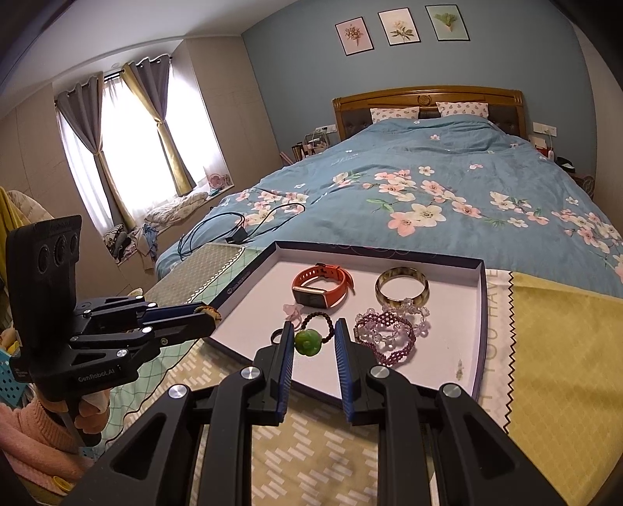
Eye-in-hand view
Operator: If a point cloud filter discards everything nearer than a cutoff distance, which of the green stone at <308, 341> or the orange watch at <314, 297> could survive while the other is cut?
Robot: The orange watch.
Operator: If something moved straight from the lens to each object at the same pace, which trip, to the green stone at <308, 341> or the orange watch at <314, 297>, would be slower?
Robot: The orange watch.
